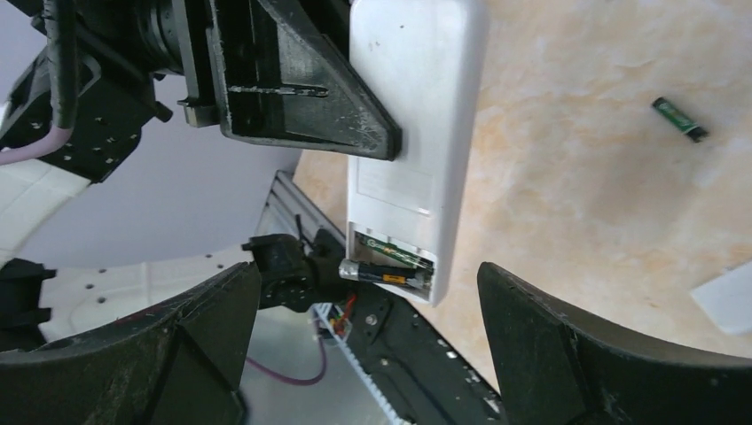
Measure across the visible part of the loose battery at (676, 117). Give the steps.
Actual size: about 4.1 cm
Opposite edges: (655, 100), (702, 138)
Size in the image = sqrt((702 - 655)^2 + (138 - 100)^2) = 60 px
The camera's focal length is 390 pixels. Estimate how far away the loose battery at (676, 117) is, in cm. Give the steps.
Depth = focal length * actual size / size in the image = 390 * 4.1 / 60 = 26.6 cm
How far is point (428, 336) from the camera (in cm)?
43.4
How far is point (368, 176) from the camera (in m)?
0.168
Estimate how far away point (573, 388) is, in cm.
7.7
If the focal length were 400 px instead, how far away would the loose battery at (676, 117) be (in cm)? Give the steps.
Depth = focal length * actual size / size in the image = 400 * 4.1 / 60 = 27.3 cm
